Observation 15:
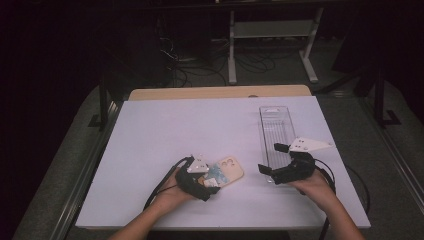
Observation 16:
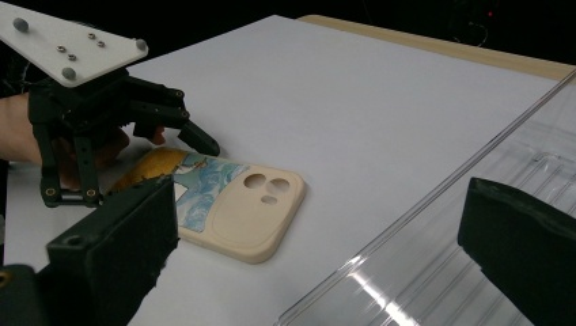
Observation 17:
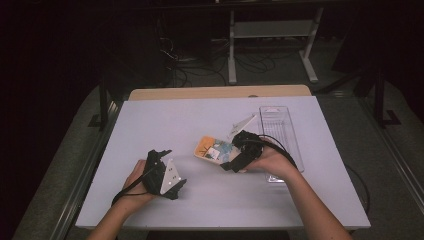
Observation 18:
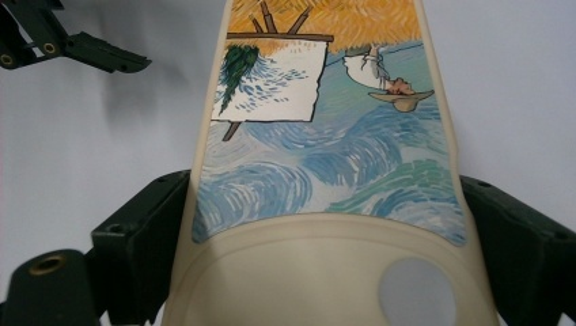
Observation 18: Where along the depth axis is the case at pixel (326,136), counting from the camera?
From the lens, the case at pixel (326,136) is about 93 mm away.
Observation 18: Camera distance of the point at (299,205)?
Along the camera's viewing axis, the point at (299,205) is 86 mm out.
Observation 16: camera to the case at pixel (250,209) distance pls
The camera sees the case at pixel (250,209) at a depth of 219 mm.
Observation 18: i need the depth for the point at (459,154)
The depth of the point at (459,154) is 171 mm.
